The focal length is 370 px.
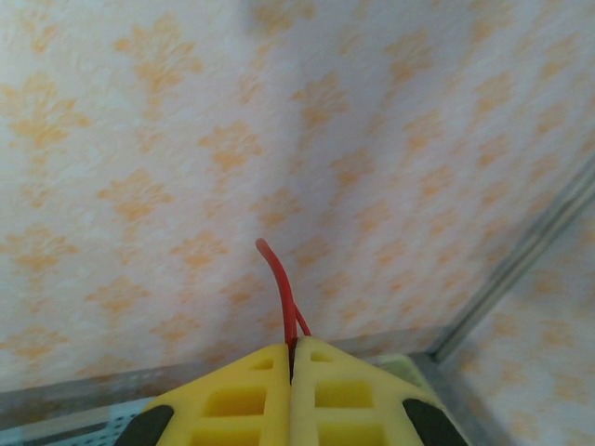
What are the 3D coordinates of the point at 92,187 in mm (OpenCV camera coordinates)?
(-164, -30, 297)

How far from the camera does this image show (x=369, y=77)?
1.117 ft

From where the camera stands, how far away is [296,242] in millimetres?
440

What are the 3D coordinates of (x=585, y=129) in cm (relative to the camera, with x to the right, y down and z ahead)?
(44.0, -14.2, 54.6)

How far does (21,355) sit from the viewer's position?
37.2 centimetres

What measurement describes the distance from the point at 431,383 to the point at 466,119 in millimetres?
572

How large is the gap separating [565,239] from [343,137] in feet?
1.78

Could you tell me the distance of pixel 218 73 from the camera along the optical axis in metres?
0.28

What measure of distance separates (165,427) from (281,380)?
0.02 meters

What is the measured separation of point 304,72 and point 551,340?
27.06 inches

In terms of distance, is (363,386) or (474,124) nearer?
(363,386)

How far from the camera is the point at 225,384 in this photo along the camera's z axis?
0.07 meters

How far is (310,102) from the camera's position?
332mm

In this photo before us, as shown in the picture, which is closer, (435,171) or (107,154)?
(107,154)

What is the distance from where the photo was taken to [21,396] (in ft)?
1.33

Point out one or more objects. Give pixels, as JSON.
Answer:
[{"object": "red cable", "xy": [286, 299]}]

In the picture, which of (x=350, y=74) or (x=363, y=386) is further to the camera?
(x=350, y=74)

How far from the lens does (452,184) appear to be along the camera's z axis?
0.50 meters
